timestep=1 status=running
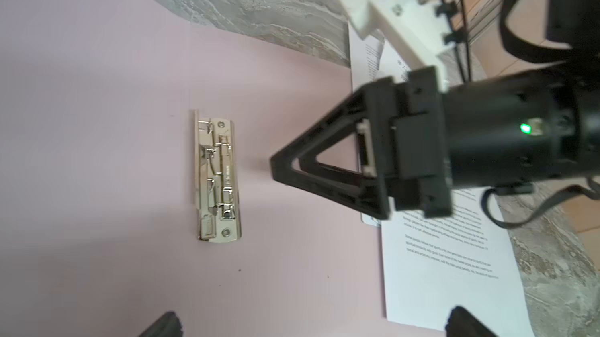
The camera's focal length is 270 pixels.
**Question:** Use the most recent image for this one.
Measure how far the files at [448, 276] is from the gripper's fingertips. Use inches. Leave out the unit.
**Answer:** 9.7

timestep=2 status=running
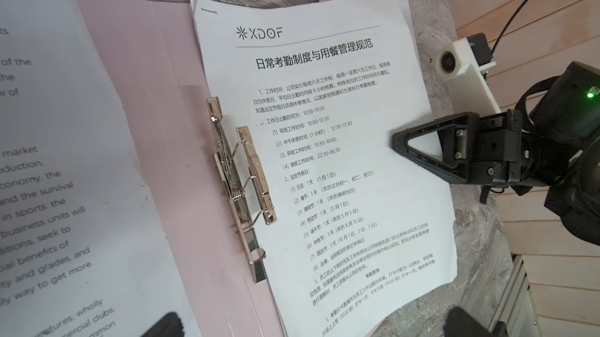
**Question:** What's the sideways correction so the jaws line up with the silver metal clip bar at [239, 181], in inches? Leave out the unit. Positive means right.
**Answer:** -2.1

